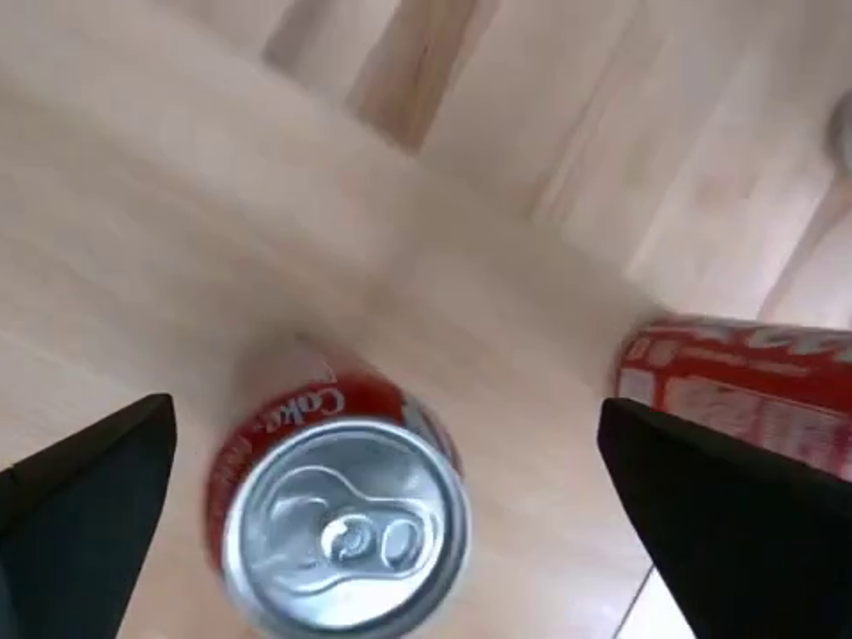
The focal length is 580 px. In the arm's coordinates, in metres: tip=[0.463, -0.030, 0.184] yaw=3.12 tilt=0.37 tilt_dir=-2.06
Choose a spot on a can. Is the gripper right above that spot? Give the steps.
Can: at (339, 513)
Where the gripper would land: (377, 401)
Error right in the image ≈ -0.009 m
Error up in the image ≈ -0.024 m
Image right, in the arm's axes = (cos(yaw), sin(yaw)) = (cos(3.12), sin(3.12)) = (-1.000, 0.022)
Image up, in the arm's axes = (-sin(yaw), cos(yaw)) = (-0.022, -1.000)
Move = error right · image right + error up · image up = -0.009 · (-1.000, 0.022) + (-0.024) · (-0.022, -1.000) = (0.010, 0.024) m
Goal = tip + move = (0.463, -0.030) + (0.010, 0.024) = (0.473, -0.006) m
Length of the move = √(0.010² + 0.024²) = 0.026 m
Lined up (within 0.02 m)? 0.026 ≥ 0.02, so no
